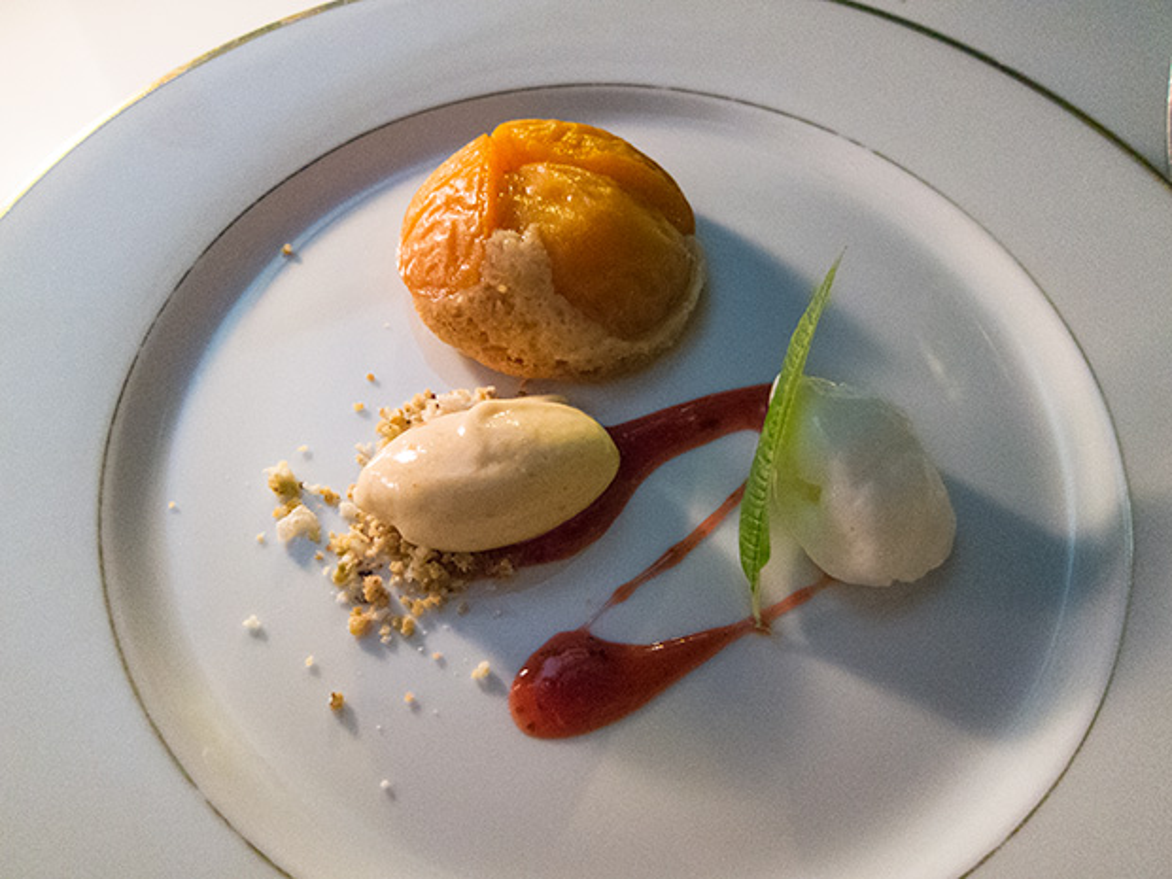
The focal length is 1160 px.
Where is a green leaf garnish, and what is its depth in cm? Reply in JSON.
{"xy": [774, 441], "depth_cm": 20.9}
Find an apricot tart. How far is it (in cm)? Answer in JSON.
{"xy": [551, 252], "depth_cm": 24.7}
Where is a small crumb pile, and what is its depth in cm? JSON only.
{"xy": [379, 545], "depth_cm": 23.5}
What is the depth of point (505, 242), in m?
0.25
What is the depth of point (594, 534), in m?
0.24
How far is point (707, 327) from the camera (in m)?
0.27
